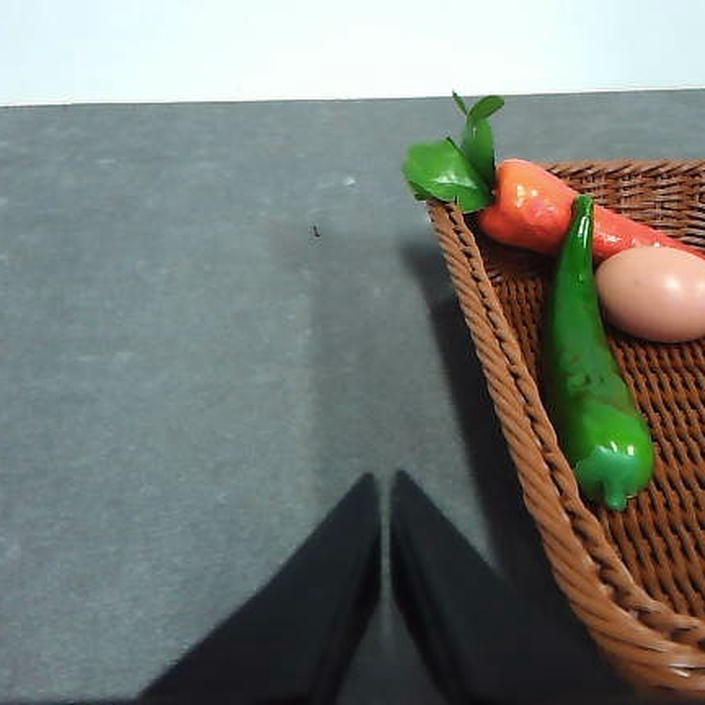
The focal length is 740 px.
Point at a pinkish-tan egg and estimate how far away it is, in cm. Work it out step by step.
Position in the image: (661, 292)
Edge pixels: (663, 247), (663, 341)
Apparent span = 341 − 247 = 94 px
Physical span ≈ 4.4 cm
Distance = focal length × physical span / apparent span = 740 × 4.4 / 94 = 34.6 cm
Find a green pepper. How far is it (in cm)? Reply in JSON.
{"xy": [596, 418], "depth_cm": 26.1}
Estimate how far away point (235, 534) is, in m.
0.269
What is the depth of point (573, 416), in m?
0.266
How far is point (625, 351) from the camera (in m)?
0.350
